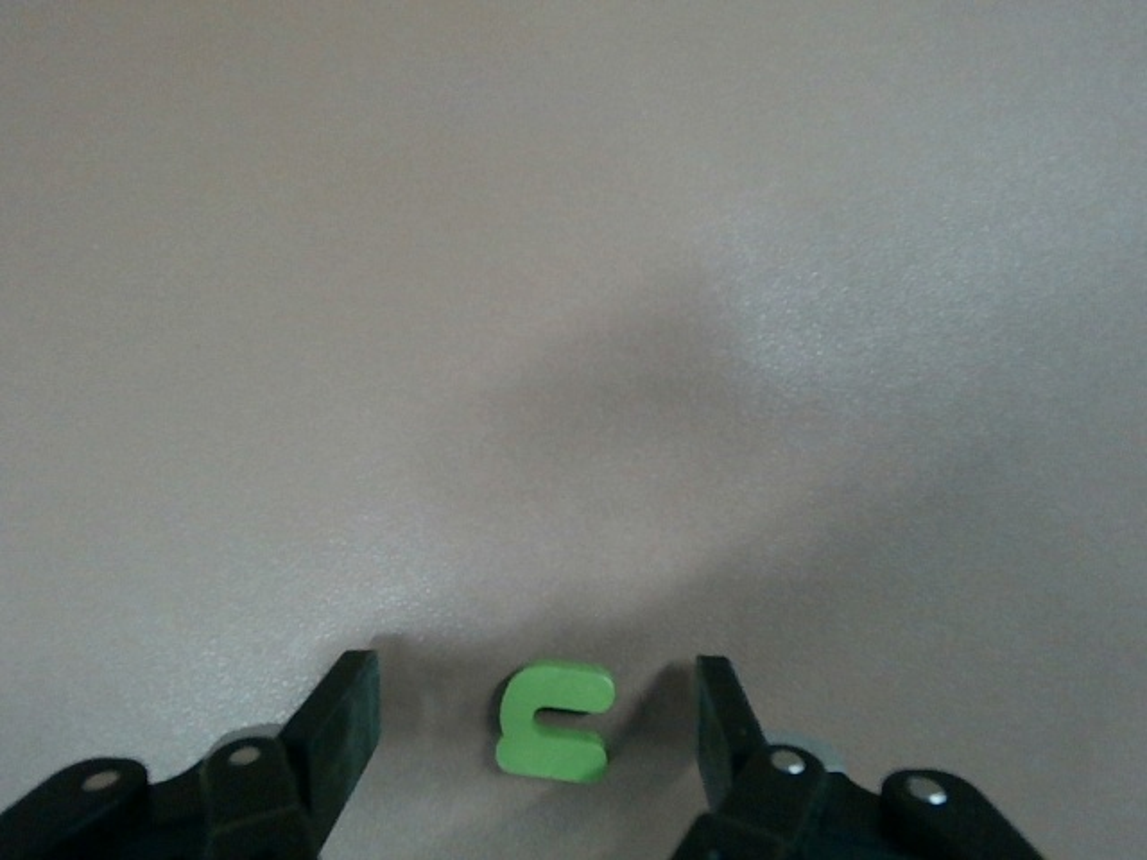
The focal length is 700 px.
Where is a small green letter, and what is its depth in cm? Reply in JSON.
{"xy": [531, 748], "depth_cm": 15.0}
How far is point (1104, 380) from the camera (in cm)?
16.9
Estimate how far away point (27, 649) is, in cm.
15.9
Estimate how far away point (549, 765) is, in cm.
14.9
